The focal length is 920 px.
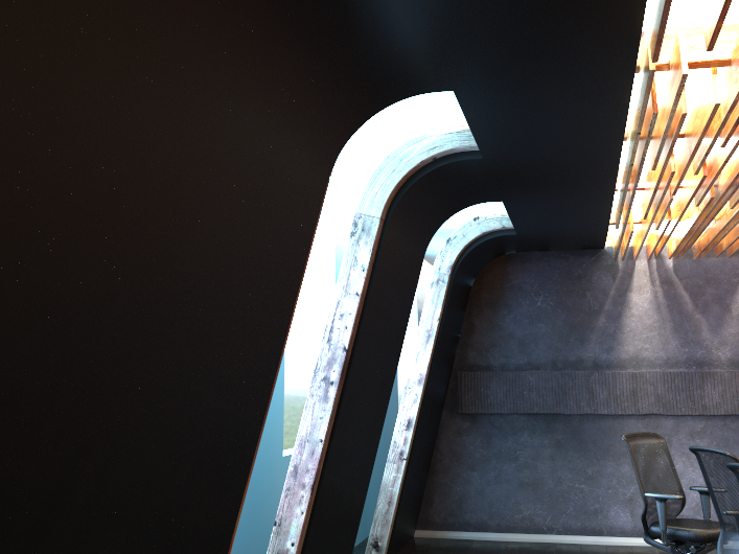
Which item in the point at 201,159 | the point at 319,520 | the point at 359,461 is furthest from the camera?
the point at 359,461

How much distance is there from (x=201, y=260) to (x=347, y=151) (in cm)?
463

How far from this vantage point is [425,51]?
3975 mm

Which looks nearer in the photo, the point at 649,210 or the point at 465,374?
the point at 649,210

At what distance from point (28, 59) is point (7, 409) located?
0.94m

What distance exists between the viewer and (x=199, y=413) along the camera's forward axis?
3764mm

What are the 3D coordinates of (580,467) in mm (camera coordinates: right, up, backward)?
(2250, -1993, -10330)

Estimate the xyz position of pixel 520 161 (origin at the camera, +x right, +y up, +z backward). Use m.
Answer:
(1.00, 0.76, -6.07)

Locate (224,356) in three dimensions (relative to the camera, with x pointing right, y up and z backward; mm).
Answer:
(-598, -321, -3871)

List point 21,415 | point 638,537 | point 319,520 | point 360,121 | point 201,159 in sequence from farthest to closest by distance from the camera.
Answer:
point 638,537, point 319,520, point 360,121, point 201,159, point 21,415

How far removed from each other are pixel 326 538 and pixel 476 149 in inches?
109

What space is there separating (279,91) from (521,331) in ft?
24.2

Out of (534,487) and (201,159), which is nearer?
(201,159)

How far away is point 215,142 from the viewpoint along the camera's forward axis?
3.26 meters

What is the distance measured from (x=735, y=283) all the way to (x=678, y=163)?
15.1 feet

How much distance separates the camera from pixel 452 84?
443 centimetres

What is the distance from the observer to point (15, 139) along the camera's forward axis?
7.18 feet

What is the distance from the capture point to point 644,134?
5.17m

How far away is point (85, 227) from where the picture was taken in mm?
2597

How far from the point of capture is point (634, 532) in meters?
10.2

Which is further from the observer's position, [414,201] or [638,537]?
[638,537]

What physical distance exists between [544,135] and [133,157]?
323 cm

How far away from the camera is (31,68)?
217 cm
